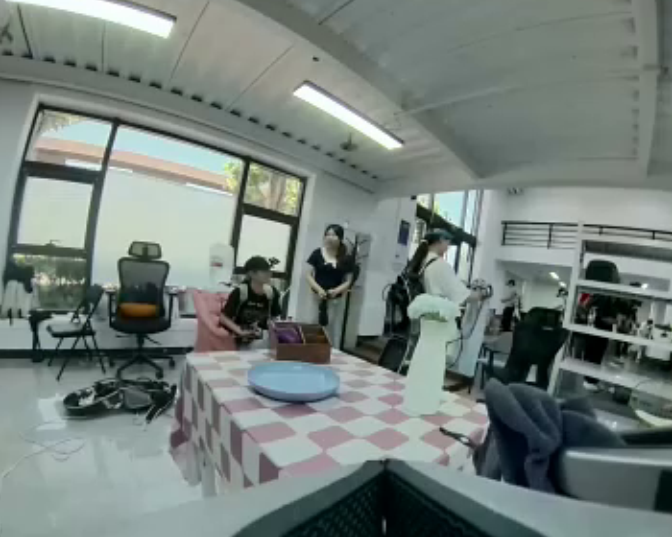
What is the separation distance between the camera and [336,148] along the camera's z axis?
407.3 cm

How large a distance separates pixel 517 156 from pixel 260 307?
10.661 ft

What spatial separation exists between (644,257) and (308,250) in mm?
4003

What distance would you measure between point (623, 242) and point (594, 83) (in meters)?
1.328

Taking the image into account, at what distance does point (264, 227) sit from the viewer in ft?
13.563

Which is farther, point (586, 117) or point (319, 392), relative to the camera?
point (586, 117)

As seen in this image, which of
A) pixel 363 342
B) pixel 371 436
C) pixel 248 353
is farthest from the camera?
pixel 363 342

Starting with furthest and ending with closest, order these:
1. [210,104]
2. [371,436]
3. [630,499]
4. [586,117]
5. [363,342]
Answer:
[363,342] > [210,104] > [586,117] > [371,436] > [630,499]

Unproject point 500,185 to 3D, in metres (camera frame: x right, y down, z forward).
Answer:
(2.058, -1.148, 3.364)

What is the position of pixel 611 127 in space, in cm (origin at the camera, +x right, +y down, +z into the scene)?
(240.9, -143.7, 187.7)

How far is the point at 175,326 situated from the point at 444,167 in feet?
13.193

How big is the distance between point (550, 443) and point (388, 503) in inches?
3.73

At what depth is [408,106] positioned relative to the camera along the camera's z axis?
2.542 metres

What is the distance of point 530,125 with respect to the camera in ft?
7.804

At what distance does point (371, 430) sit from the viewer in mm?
533

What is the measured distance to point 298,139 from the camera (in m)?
3.956

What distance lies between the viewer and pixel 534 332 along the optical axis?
1.976 metres

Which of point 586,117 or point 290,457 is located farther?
point 586,117

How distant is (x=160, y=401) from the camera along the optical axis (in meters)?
1.886

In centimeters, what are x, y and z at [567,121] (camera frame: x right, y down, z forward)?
(205.8, -148.0, 211.0)

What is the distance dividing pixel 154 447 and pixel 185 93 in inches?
135.17

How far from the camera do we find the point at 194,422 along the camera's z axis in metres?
0.761
